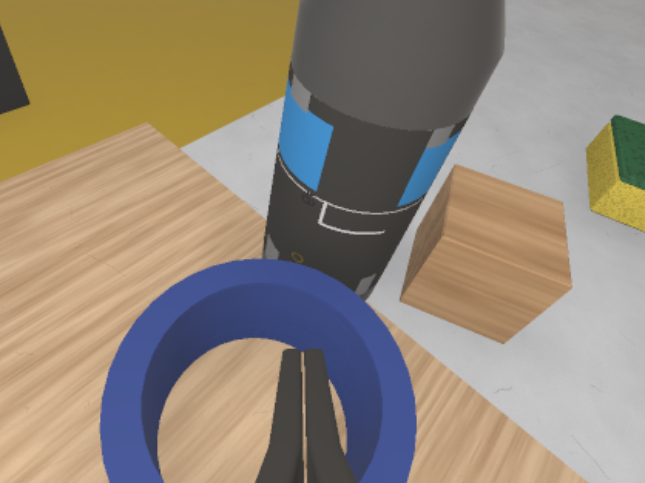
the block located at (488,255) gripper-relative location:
7.9 centimetres right, 0.4 centimetres up and 6.5 centimetres forward.
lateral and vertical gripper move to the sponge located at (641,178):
22.1 centimetres right and 0.9 centimetres up.
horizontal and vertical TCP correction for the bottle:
2.1 centimetres right and 7.4 centimetres up.
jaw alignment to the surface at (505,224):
9.3 centimetres right and 1.1 centimetres up.
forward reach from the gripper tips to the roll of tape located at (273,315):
5.7 centimetres.
